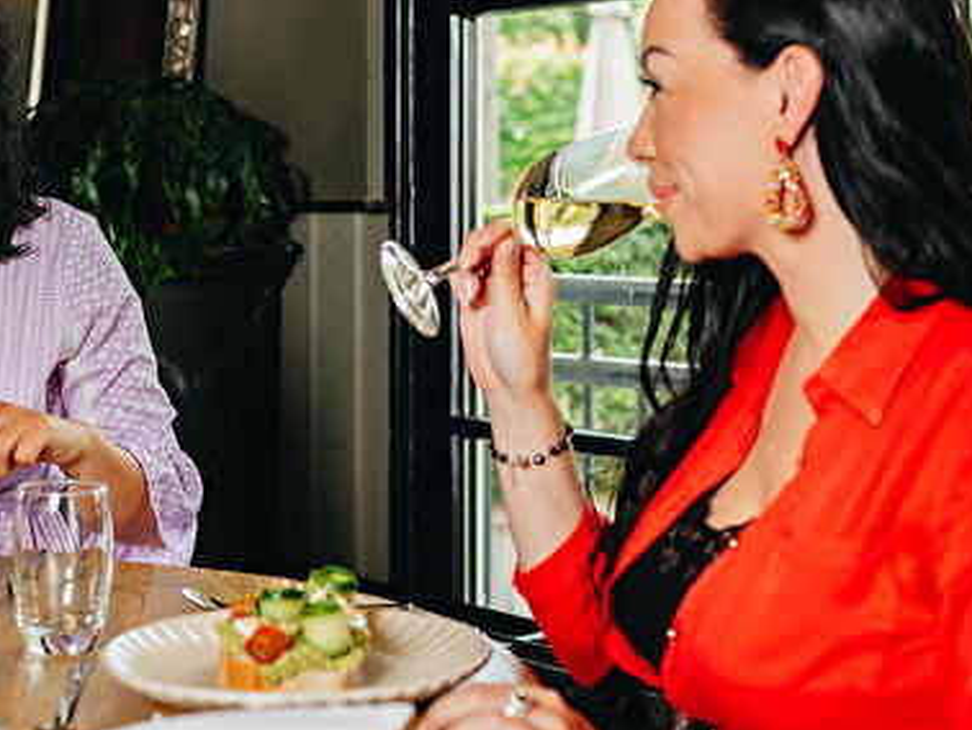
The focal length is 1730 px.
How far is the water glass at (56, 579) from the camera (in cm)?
139.7
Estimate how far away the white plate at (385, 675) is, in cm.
137.7
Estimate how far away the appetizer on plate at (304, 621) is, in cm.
131.4
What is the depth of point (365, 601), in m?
1.60
